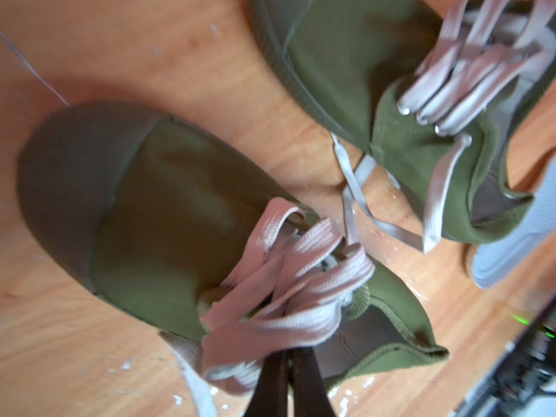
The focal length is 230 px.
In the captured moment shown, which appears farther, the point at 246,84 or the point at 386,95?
the point at 246,84

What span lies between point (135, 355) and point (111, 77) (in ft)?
0.528

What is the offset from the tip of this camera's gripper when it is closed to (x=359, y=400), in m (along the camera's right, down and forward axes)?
(0.075, 0.129, 0.135)

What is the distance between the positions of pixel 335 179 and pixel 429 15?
0.365 feet

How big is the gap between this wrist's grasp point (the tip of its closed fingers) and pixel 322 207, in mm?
109

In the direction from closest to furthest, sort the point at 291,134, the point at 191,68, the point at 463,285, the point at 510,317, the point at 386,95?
the point at 386,95 → the point at 191,68 → the point at 291,134 → the point at 463,285 → the point at 510,317

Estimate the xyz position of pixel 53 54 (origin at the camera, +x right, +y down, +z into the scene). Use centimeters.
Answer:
(-11.7, -7.5, 12.7)

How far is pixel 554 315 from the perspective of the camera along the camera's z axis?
32.7 centimetres

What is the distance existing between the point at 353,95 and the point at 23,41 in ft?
0.568

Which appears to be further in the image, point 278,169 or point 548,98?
point 548,98

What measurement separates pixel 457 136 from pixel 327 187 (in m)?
0.090

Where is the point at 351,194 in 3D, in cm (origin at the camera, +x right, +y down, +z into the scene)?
(6.2, -1.1, 19.3)

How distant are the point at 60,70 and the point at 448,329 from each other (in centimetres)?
39.2

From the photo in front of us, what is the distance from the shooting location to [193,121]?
0.151m

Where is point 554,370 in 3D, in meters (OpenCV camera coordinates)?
(0.394, 0.216, 0.316)

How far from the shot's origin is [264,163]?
16.9 centimetres

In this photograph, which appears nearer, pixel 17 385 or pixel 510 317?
pixel 17 385

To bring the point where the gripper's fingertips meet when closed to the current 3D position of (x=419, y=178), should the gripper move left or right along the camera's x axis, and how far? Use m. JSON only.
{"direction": "right", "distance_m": 0.085}

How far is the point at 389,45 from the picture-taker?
0.130 meters

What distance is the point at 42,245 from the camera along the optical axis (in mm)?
131

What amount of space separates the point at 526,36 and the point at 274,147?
0.458 ft

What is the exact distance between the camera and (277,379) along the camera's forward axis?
68 millimetres

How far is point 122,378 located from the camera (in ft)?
0.525

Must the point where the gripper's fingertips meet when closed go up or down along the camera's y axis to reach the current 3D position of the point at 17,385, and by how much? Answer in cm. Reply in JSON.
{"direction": "down", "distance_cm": 4.6}

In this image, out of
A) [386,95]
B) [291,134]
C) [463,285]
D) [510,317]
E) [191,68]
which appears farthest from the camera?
[510,317]

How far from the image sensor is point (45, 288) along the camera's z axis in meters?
0.140

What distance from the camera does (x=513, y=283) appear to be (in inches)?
11.53
